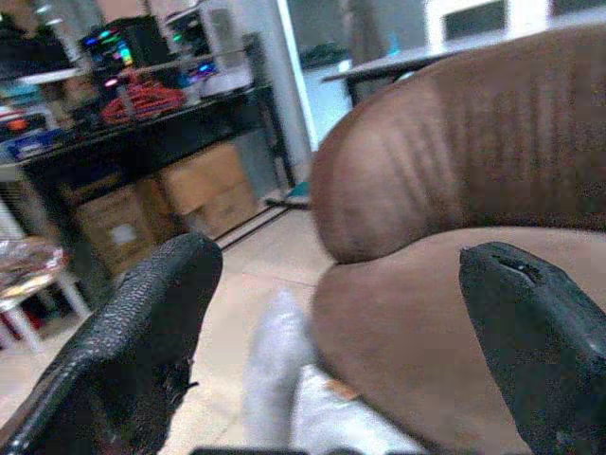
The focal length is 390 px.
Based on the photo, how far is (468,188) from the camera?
31.70 inches

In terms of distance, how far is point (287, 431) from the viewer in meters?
0.59

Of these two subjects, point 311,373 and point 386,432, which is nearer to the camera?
point 386,432

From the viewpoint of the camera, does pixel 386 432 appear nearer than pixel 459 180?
Yes

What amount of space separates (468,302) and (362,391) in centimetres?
49.9

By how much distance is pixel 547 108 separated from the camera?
2.353 feet

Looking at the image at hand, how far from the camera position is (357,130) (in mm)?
798

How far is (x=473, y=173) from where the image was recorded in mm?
794

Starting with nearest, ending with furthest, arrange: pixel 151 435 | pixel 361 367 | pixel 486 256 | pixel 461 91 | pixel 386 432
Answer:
pixel 151 435
pixel 486 256
pixel 386 432
pixel 361 367
pixel 461 91

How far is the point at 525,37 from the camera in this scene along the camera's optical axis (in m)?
0.79

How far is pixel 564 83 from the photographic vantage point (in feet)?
2.31

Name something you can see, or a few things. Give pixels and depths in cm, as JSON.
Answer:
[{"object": "grey pillow", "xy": [283, 380], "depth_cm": 59.2}]

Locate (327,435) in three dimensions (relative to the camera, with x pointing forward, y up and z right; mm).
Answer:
(492, -267, 26)

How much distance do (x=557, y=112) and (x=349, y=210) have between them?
424mm

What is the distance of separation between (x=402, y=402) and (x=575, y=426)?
0.48 metres

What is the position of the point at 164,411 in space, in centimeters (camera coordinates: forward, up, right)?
(7.0, -3.4, -2.6)

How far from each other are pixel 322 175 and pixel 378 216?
141 mm

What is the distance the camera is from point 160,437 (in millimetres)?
70
